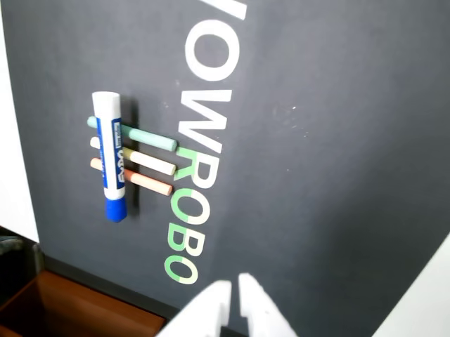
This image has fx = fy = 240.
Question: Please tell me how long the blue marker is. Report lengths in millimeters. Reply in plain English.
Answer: The length of the blue marker is about 116 mm.

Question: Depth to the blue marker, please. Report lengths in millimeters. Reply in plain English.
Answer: The estimated depth of the blue marker from the camera is 182 mm.

